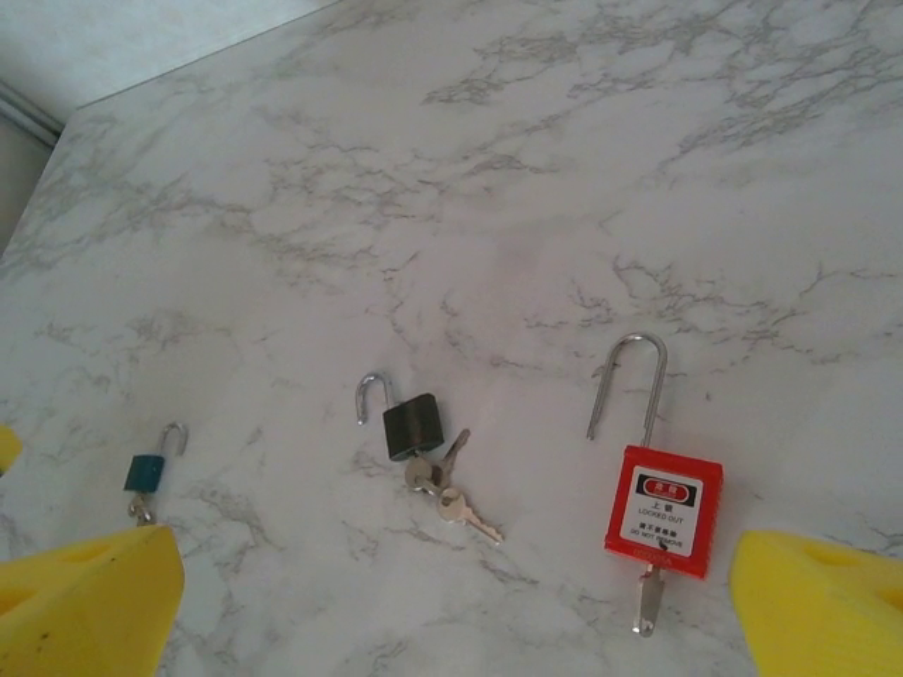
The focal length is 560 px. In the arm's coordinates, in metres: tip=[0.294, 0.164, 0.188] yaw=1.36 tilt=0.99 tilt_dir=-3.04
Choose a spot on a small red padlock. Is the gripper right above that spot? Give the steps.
Small red padlock: at (669, 492)
Going straight down, the gripper lands at: (631, 604)
Gap right in the picture ≈ 0.024 m
Gap up in the picture ≈ 0.040 m
Picture right, in the arm's axes = (cos(yaw), sin(yaw)) = (cos(1.36), sin(1.36)) = (0.209, 0.978)
Picture up, in the arm's axes = (-sin(yaw), cos(yaw)) = (-0.978, 0.209)
Move = gap right * picture right + gap up * picture up = 0.024 * (0.209, 0.978) + 0.040 * (-0.978, 0.209) = (-0.034, 0.032) m
Target = tip + move = (0.294, 0.164) + (-0.034, 0.032) = (0.260, 0.196) m
Length of the move = sqrt((-0.034)^2 + 0.032^2) = 0.047 m
Lined up (within 0.02 m)? 0.047 >= 0.02, so no
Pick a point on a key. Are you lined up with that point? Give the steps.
Key: at (453, 504)
Going straight down, the gripper lands at: (631, 604)
Gap right in the picture ≈ -0.081 m
Gap up in the picture ≈ 0.048 m
Picture right, in the arm's axes = (cos(yaw), sin(yaw)) = (cos(1.36), sin(1.36)) = (0.209, 0.978)
Picture up, in the arm's axes = (-sin(yaw), cos(yaw)) = (-0.978, 0.209)
Move = gap right * picture right + gap up * picture up = -0.081 * (0.209, 0.978) + 0.048 * (-0.978, 0.209) = (-0.064, -0.069) m
Target = tip + move = (0.294, 0.164) + (-0.064, -0.069) = (0.230, 0.095) m
Length of the move = sqrt((-0.064)^2 + (-0.069)^2) = 0.094 m
Lined up (within 0.02 m)? 0.094 >= 0.02, so no
